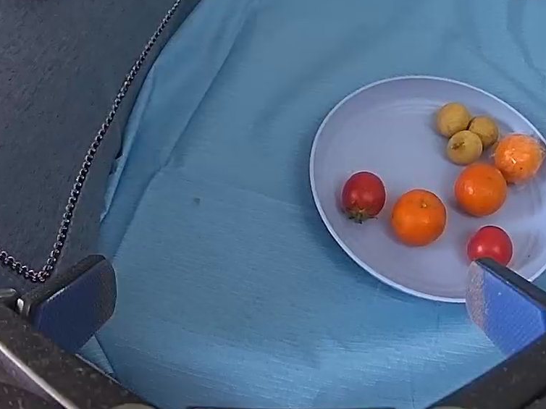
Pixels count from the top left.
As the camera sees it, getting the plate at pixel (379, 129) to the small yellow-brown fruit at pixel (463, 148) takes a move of 6.0 centimeters to the right, 1.4 centimeters down and 2.3 centimeters back.
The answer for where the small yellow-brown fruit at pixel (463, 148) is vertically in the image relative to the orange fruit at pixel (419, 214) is up.
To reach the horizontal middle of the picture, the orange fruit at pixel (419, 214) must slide left.
